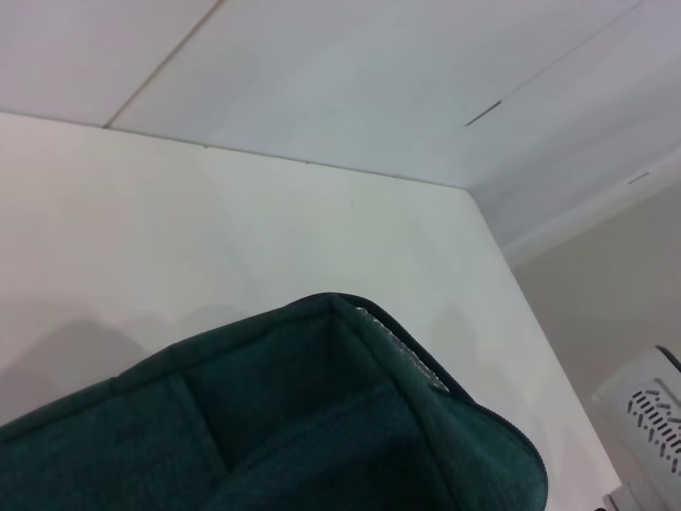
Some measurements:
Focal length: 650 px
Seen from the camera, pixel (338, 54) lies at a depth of 46.7 centimetres.
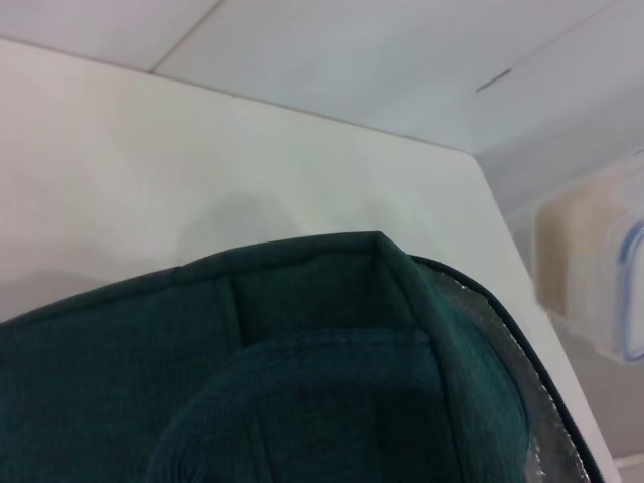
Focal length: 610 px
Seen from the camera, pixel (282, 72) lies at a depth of 52.8 centimetres.
